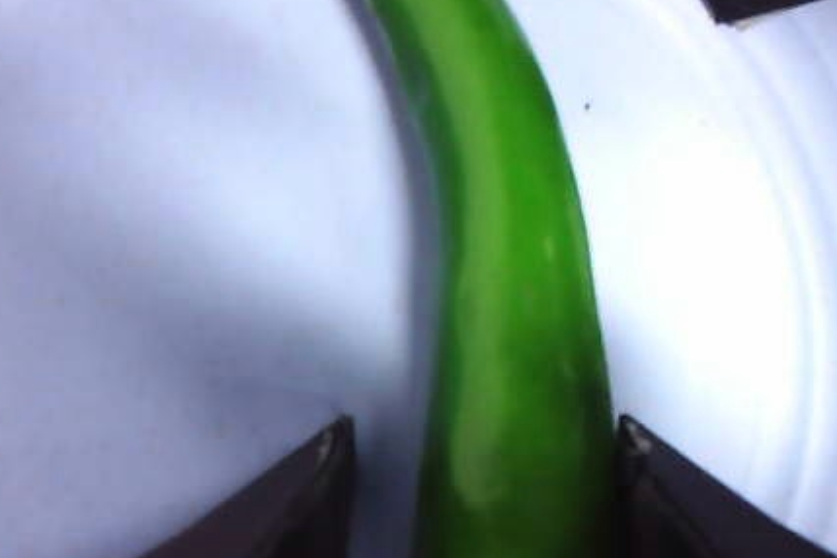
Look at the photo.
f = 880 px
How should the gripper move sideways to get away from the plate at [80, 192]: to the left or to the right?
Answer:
right
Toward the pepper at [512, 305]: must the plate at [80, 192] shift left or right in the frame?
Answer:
right
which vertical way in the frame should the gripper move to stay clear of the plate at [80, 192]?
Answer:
down
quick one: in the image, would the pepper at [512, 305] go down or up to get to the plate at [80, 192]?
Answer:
up
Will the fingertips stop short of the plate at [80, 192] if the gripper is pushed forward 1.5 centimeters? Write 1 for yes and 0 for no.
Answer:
1
